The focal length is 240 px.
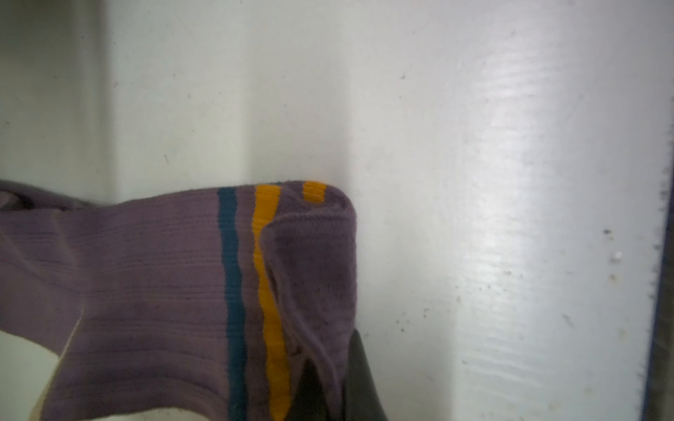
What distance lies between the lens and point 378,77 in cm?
8.9

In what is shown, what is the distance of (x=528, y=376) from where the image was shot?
0.08m

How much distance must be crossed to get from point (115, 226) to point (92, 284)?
0.04 metres

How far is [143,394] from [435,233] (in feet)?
0.51

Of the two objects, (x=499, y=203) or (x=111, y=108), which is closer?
(x=499, y=203)

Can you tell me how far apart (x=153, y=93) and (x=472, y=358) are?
18.2 centimetres

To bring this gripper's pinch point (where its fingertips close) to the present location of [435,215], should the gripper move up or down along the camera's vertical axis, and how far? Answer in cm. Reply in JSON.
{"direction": "up", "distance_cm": 4.9}

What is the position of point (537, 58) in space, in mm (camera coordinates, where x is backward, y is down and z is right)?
(-76, -46, 65)

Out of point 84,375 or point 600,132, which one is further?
point 84,375

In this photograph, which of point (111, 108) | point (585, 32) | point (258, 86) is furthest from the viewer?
point (111, 108)

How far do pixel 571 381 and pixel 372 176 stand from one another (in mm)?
95

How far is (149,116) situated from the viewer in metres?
0.12

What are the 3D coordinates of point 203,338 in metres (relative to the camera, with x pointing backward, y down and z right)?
(-0.106, 0.054, -0.060)

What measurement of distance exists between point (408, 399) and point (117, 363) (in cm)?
14.1

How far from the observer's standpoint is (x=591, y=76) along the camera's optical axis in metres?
0.07

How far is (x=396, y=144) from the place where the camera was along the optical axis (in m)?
0.09

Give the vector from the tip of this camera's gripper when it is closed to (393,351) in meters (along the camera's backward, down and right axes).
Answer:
(-0.001, 0.003, 0.024)

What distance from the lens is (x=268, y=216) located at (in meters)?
0.09

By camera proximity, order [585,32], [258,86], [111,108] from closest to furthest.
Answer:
[585,32]
[258,86]
[111,108]

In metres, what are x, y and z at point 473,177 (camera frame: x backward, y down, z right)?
(-0.083, -0.011, 0.048)

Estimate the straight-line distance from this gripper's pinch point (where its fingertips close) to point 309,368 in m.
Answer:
0.03

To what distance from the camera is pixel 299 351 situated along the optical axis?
87mm

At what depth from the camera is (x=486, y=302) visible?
8.5 cm

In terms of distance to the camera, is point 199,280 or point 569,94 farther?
point 199,280

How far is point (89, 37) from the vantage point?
128mm

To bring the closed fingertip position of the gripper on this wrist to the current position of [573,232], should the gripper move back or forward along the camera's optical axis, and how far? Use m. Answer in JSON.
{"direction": "back", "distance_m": 0.018}
